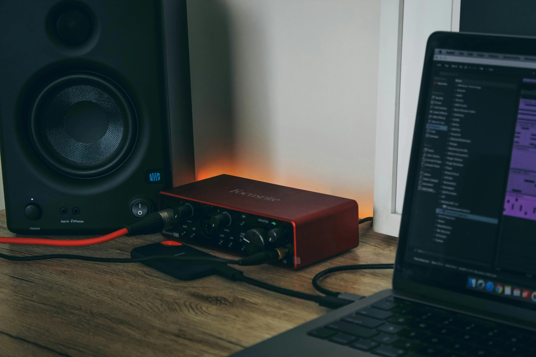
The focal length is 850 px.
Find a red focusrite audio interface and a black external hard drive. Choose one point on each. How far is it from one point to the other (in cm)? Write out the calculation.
Red focusrite audio interface: pixel (262, 219), depth ≈ 76.0 cm
Black external hard drive: pixel (175, 265), depth ≈ 75.8 cm
Difference in the image plane ≈ 8.8 cm
Depth difference = 76.0 - 75.8 = 0.2 cm
Total distance = √(difference in the image plane² + depth difference²) = √(8.8² + 0.2²) = 8.8 cm
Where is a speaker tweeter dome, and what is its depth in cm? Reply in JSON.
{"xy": [73, 26], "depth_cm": 82.9}
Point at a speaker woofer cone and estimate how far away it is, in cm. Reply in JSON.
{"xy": [83, 124], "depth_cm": 85.8}
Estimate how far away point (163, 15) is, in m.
0.840
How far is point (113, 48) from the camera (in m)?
0.831
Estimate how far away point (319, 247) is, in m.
0.770
